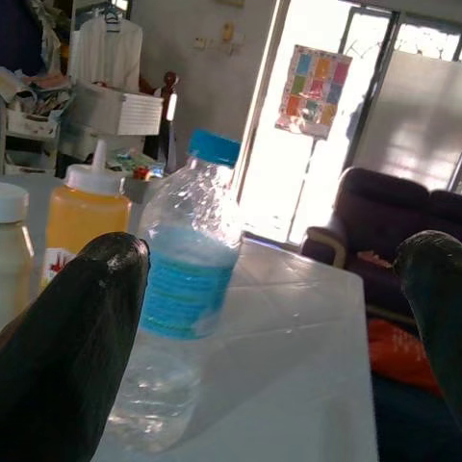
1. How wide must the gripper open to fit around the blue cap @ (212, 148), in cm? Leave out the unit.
1.7
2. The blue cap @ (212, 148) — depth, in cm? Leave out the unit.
23.2
